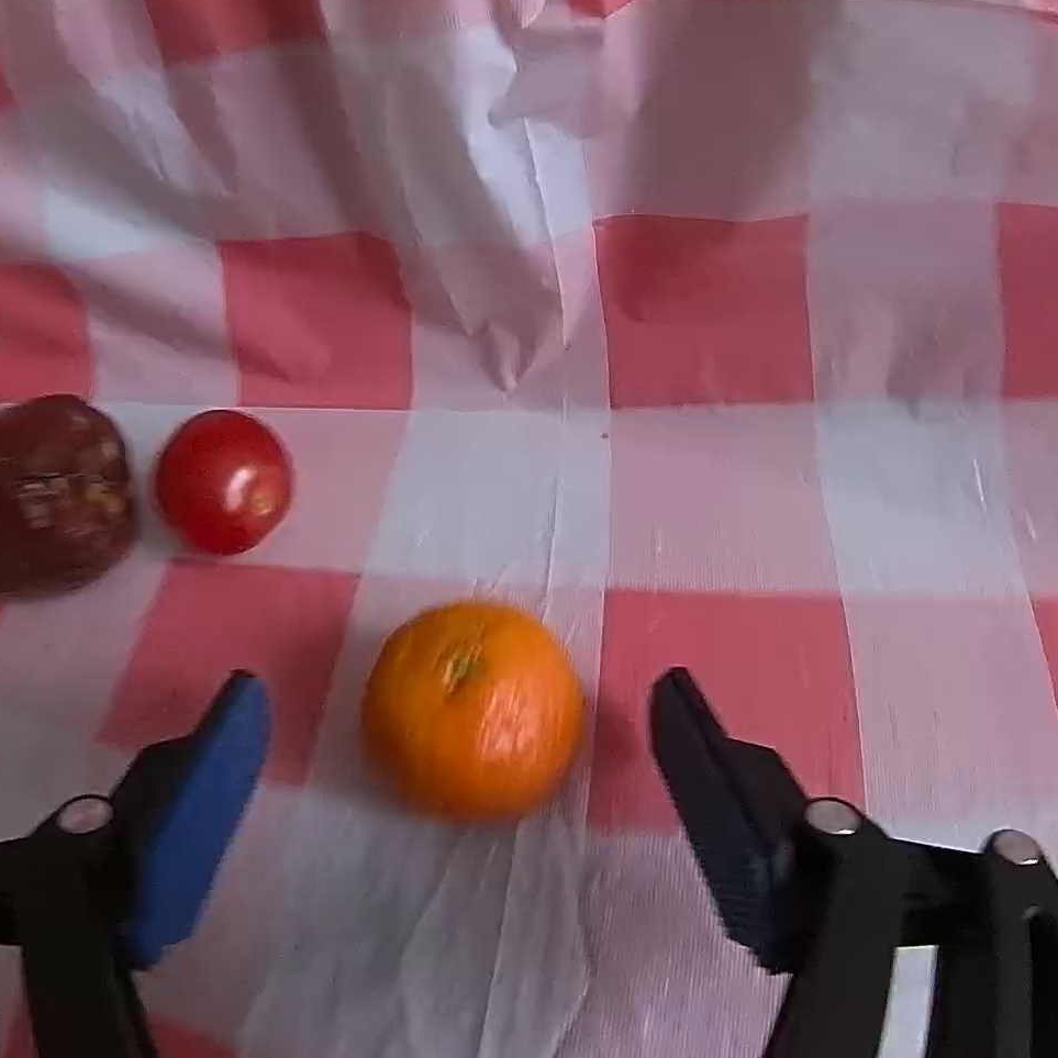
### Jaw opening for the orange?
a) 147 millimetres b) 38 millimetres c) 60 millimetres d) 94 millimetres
b

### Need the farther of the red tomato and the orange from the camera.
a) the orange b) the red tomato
b

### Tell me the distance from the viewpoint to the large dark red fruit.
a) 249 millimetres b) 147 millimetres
b

